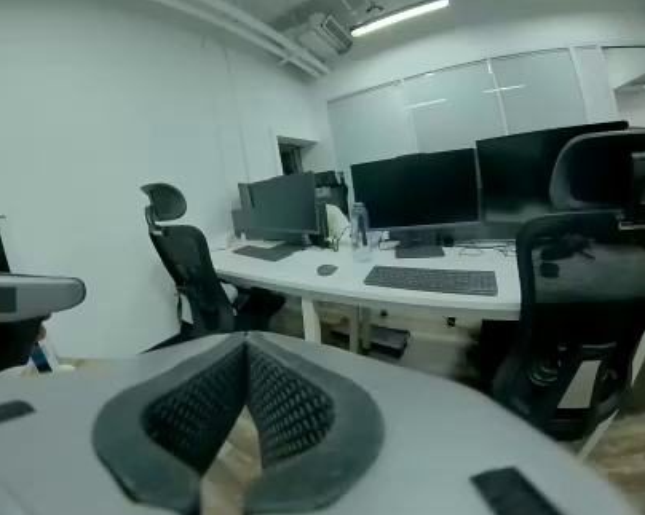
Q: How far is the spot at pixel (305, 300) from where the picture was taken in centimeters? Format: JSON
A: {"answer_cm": 99}
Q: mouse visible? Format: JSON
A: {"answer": true}
